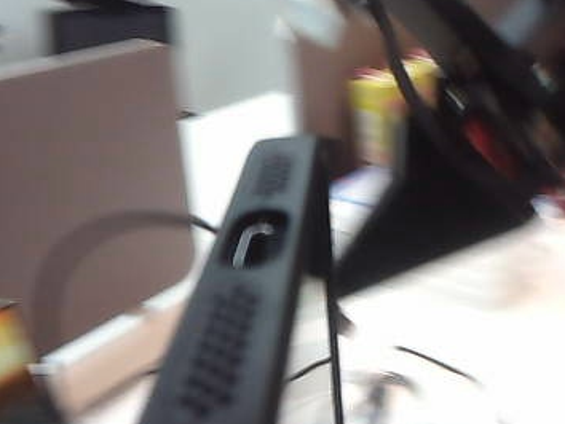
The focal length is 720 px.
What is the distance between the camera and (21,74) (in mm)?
772

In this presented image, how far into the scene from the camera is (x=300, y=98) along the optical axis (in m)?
1.07

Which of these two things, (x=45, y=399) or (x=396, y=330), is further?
(x=396, y=330)

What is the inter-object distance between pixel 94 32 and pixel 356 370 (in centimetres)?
213.2

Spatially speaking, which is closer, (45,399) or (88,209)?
(45,399)

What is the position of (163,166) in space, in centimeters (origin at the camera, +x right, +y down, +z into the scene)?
(-14.7, -5.7, 92.7)

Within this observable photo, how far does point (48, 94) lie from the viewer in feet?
2.62

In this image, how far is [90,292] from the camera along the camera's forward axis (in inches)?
34.84

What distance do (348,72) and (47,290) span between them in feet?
1.84

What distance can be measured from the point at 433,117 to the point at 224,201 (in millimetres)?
1111

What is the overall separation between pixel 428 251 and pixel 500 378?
0.56 meters

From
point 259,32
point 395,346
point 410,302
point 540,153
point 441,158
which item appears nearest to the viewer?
point 540,153

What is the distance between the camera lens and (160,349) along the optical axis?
2.927 feet

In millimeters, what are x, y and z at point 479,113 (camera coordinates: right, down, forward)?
(64, -32, 229)

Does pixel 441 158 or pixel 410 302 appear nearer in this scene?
pixel 441 158

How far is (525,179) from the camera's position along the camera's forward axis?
0.749 feet

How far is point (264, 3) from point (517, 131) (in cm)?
293.3

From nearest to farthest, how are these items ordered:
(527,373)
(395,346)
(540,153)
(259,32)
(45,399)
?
(540,153)
(45,399)
(527,373)
(395,346)
(259,32)

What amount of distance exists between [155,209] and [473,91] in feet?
2.42

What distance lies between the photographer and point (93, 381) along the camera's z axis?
0.85 metres

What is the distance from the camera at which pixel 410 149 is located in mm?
254

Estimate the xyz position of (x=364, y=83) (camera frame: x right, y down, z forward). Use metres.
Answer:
(0.126, -0.198, 1.102)

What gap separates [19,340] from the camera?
2.105 feet
